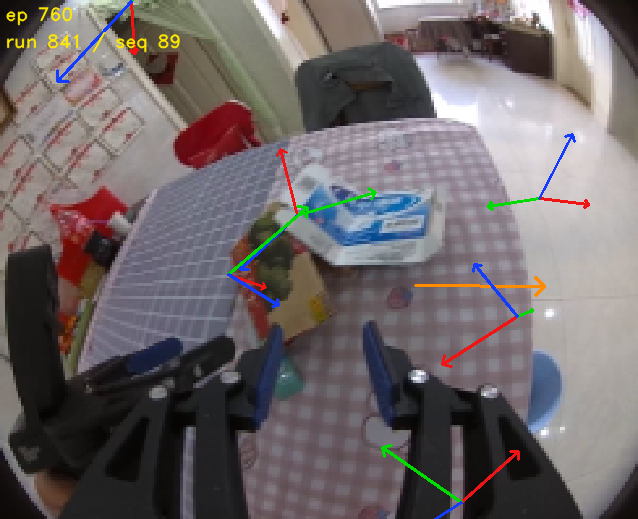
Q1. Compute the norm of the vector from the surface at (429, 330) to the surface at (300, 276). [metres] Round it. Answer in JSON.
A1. {"result_m": 0.13}

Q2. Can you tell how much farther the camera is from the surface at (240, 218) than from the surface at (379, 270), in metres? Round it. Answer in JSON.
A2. {"result_m": 0.15}

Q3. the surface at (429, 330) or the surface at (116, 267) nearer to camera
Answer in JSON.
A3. {"result": "surface at (429, 330)"}

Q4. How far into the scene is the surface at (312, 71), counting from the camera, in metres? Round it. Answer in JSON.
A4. {"result_m": 0.75}

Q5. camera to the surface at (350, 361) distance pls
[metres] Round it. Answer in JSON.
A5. {"result_m": 0.22}

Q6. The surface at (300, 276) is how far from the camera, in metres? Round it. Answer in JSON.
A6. {"result_m": 0.23}

